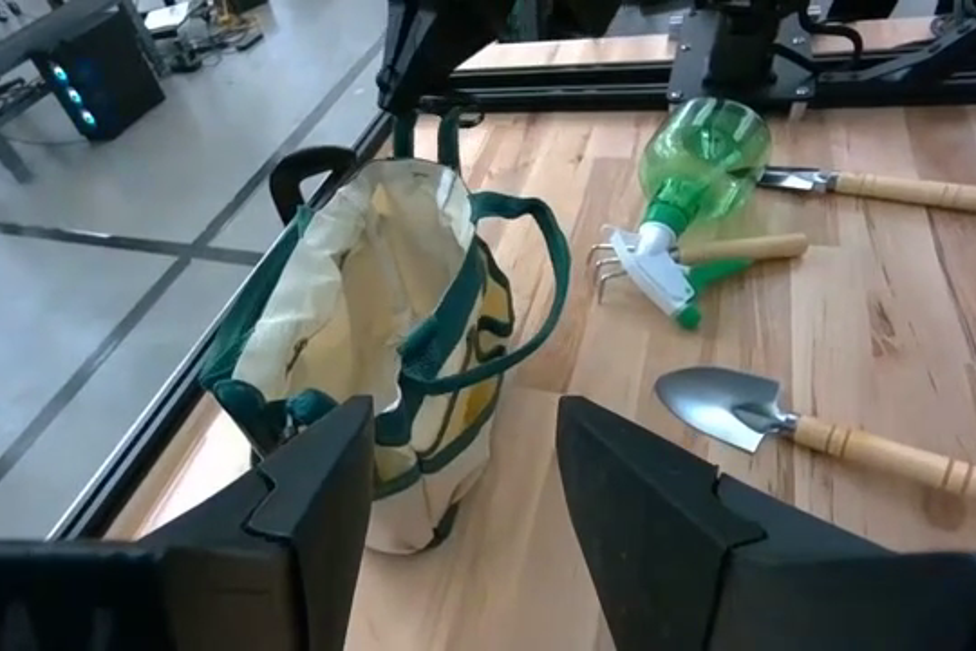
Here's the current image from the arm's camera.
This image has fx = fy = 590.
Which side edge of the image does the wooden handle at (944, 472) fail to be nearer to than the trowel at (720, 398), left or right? left
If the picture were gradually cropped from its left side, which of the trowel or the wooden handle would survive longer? the wooden handle
